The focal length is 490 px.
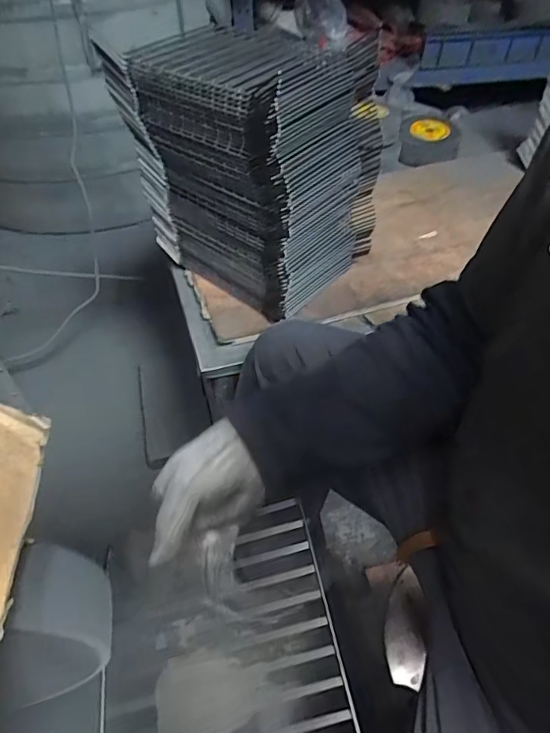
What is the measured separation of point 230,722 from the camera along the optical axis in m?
0.55

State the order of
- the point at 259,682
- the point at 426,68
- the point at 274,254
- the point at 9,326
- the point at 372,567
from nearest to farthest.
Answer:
the point at 259,682 < the point at 274,254 < the point at 372,567 < the point at 9,326 < the point at 426,68

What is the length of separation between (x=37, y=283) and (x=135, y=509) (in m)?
0.65

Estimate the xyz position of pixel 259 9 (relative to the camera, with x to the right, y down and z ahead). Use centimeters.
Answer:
(-6.3, -146.4, 193.7)

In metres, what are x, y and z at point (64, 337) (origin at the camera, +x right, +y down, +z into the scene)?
(-0.513, -0.072, 1.185)

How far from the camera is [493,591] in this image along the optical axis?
35.8cm

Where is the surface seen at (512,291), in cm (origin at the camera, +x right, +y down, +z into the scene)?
(17.8, -5.6, 36.1)

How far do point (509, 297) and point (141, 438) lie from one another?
1013mm

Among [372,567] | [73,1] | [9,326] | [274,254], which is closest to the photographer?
[274,254]

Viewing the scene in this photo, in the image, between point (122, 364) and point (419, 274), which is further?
point (122, 364)

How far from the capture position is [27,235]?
1.61m

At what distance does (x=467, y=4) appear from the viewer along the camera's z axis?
83.26 inches

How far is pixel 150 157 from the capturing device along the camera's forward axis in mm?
685

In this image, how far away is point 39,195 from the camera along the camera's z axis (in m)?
1.54

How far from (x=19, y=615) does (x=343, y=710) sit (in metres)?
0.41

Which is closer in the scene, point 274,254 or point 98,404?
point 274,254

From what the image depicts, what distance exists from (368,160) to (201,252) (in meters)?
0.29

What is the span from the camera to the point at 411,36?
7.108 ft

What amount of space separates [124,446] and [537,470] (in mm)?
1037

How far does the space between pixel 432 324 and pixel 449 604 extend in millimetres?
265

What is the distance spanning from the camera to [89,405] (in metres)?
1.19

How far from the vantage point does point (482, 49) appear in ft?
7.12
